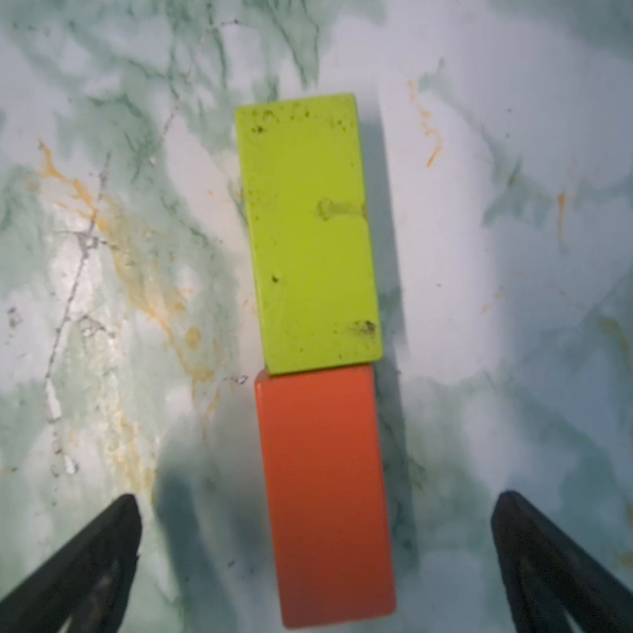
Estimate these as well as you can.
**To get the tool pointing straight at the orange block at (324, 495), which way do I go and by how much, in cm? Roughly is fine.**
The move is 0 cm right and 1 cm up.

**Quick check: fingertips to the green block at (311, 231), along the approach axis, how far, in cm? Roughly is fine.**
2 cm forward.

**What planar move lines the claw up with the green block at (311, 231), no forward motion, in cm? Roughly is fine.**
Correction is 0 cm right and 6 cm up.

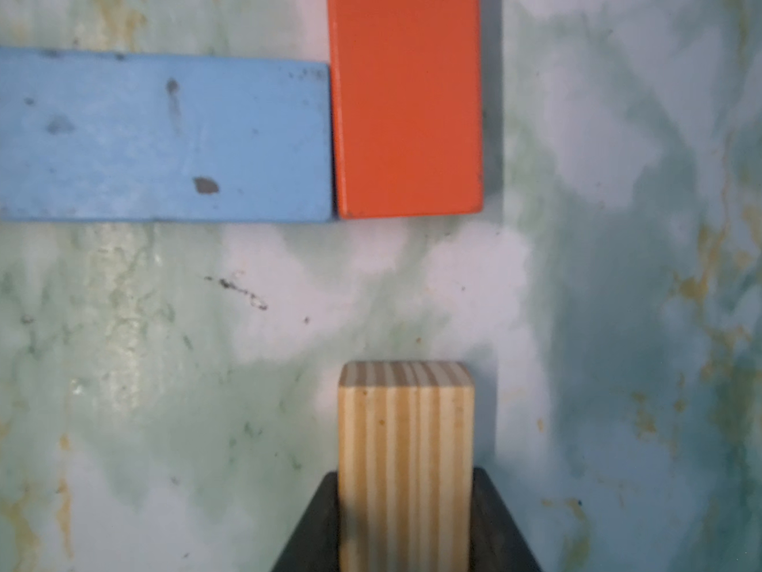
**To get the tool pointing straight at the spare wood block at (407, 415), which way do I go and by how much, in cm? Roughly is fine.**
The move is 0 cm right and 3 cm up.

